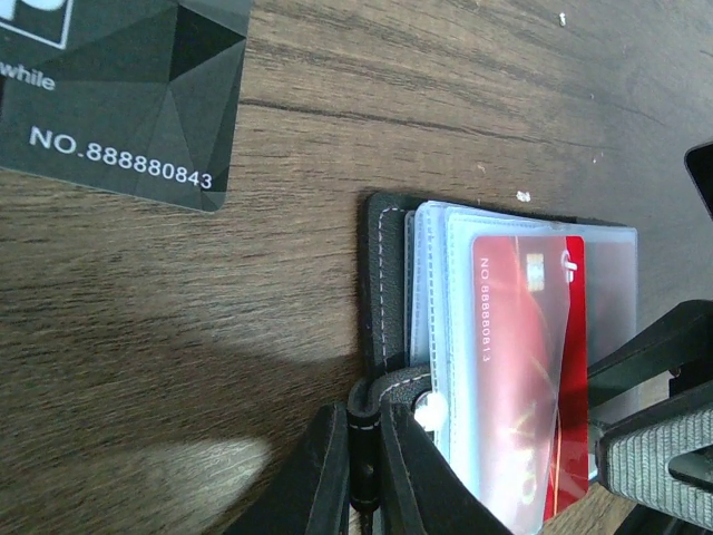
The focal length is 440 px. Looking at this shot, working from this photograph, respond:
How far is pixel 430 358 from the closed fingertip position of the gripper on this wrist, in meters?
0.02

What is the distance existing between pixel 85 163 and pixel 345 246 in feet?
0.17

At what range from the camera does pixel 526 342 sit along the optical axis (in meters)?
0.12

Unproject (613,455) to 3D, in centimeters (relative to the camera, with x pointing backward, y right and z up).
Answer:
(-11.1, 6.5, -4.7)

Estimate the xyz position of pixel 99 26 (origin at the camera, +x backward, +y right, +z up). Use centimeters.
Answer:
(-6.9, -4.2, 3.9)

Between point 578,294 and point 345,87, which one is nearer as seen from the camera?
point 345,87

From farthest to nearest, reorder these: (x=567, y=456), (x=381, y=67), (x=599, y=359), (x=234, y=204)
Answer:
(x=599, y=359) > (x=567, y=456) > (x=381, y=67) > (x=234, y=204)

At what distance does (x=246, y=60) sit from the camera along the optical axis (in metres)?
0.09

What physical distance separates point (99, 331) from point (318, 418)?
0.04 meters

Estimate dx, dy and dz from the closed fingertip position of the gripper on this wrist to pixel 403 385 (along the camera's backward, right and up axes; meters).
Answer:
(-0.002, 0.009, 0.009)

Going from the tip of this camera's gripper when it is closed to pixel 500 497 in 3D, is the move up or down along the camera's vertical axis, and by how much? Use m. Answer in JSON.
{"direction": "down", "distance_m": 0.024}

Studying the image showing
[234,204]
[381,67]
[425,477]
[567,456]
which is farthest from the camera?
[567,456]

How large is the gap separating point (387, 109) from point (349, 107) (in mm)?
12

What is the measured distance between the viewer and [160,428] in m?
0.07

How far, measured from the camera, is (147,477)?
0.07m

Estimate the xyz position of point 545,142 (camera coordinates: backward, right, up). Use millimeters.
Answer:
(-160, 68, 47)

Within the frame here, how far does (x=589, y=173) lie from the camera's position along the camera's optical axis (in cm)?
18.3

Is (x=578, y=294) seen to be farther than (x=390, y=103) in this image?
Yes

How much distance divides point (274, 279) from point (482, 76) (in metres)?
0.10

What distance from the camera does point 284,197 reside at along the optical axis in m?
0.09

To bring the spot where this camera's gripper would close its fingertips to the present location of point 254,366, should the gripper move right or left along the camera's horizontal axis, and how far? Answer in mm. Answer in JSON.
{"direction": "left", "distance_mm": 22}

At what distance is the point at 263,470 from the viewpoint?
3.45 inches

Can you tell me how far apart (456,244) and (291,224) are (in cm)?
4.0

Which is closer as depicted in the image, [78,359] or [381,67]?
[78,359]

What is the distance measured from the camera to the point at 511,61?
145 millimetres

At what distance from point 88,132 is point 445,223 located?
0.07m

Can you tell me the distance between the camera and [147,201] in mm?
74
